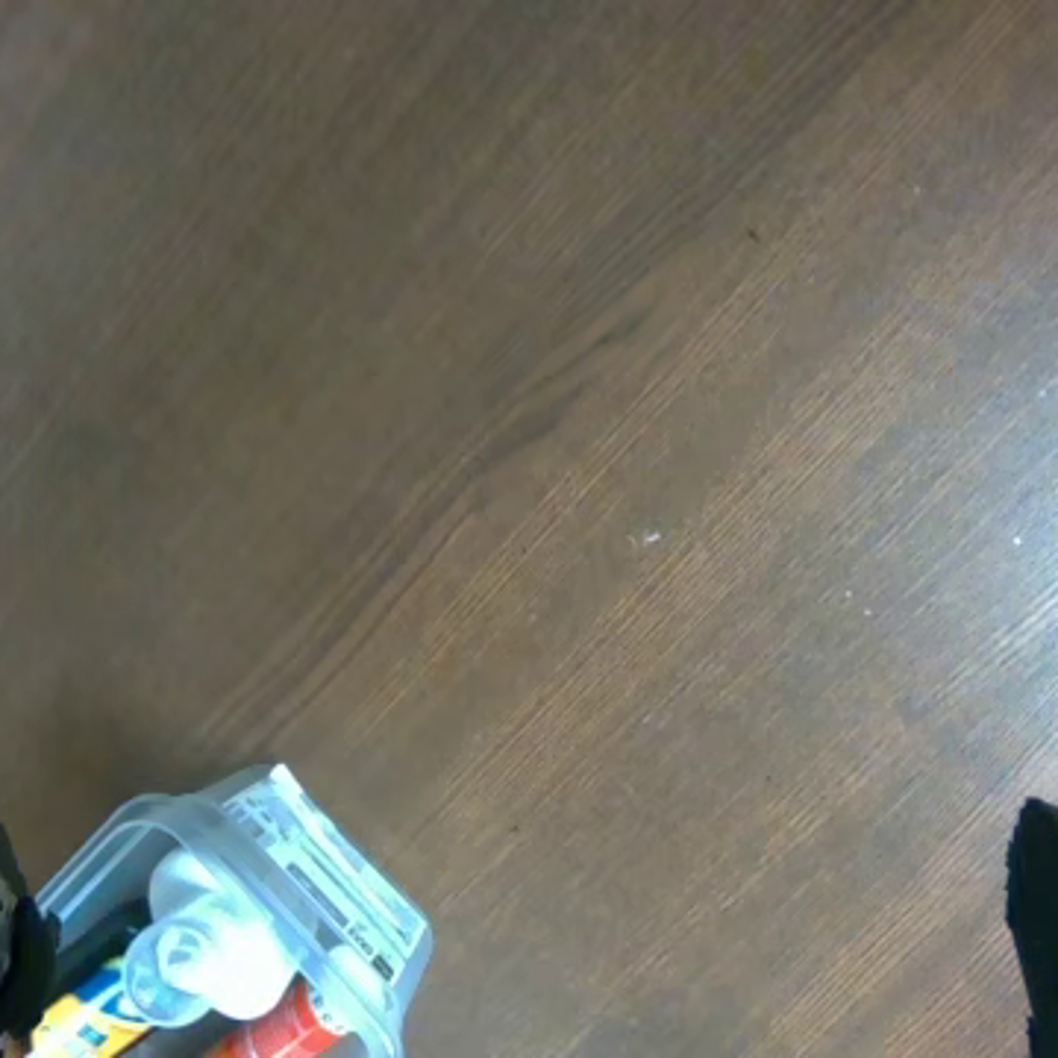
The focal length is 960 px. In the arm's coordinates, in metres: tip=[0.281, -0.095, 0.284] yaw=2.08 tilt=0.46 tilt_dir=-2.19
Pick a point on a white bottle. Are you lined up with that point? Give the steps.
White bottle: at (207, 959)
Where the gripper would land: (630, 601)
Offset right in the picture ≈ -0.145 m
Offset up in the picture ≈ -0.126 m
Picture right, in the arm's axes = (cos(yaw), sin(yaw)) = (cos(2.08), sin(2.08)) = (-0.487, 0.873)
Picture up, in the arm's axes = (-sin(yaw), cos(yaw)) = (-0.873, -0.487)
Move = offset right · picture right + offset up · picture up = -0.145 · (-0.487, 0.873) + (-0.126) · (-0.873, -0.487) = (0.181, -0.065) m
New position = tip + move = (0.281, -0.095) + (0.181, -0.065) = (0.462, -0.160) m
Distance to move = √(0.181² + (-0.065)²) = 0.192 m
Lined up (within 0.02 m)? 0.192 ≥ 0.02, so no
